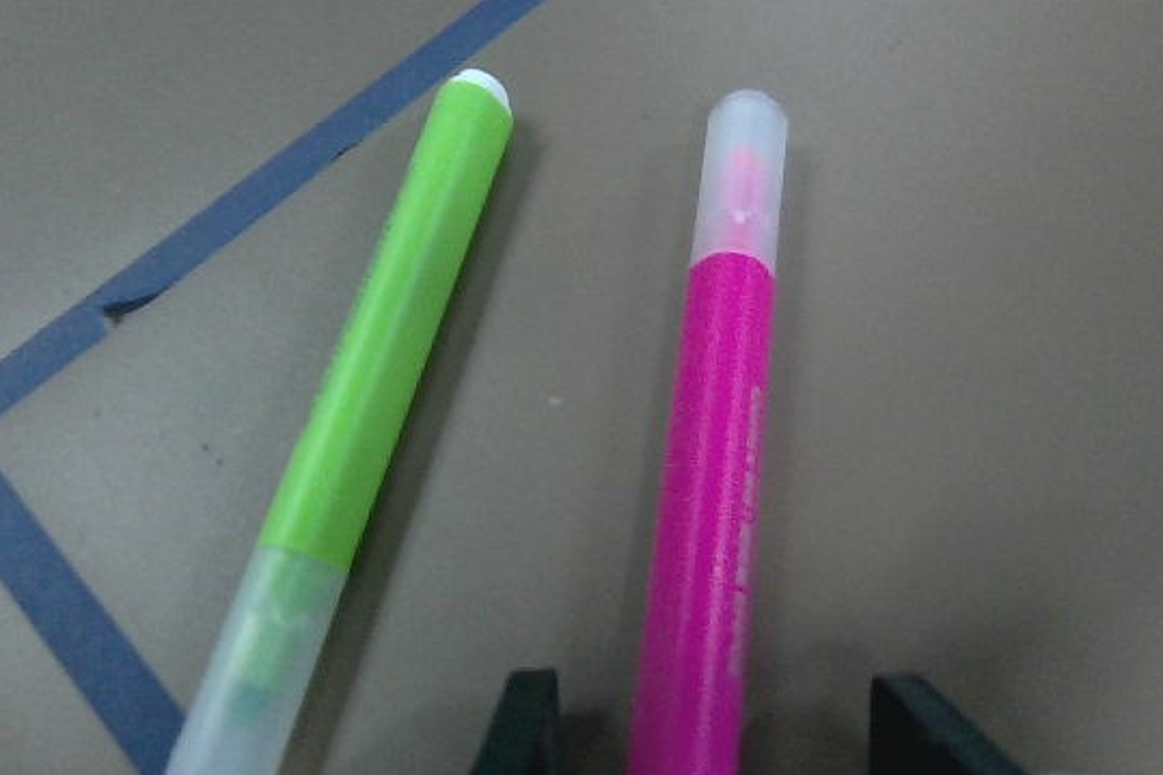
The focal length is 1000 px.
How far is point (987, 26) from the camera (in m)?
0.208
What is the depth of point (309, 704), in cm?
15.9
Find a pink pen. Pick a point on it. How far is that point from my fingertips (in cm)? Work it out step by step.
Where the fingertips would meet: pixel (716, 726), depth ≈ 16.0 cm
Pink pen: pixel (689, 700), depth ≈ 14.2 cm
Forward = object depth - fingertip depth = 14.2 - 16.0 = -1.8 cm
Right of the fingertips ≈ -0.5 cm
Down from the fingertips ≈ -1.0 cm
Straight-line distance = √(forward² + right² + down²) = √((-1.8)² + (-0.5)² + (-1.0)²) = 2.1 cm
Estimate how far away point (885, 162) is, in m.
0.196
